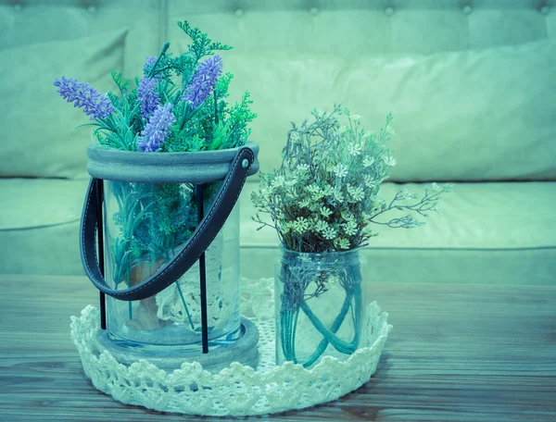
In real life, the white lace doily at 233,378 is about 27 centimetres long.
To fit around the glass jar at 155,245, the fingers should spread 13 centimetres.
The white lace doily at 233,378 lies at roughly 98 centimetres from the camera.
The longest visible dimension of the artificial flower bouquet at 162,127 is 29 centimetres.
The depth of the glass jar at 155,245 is 102 centimetres.
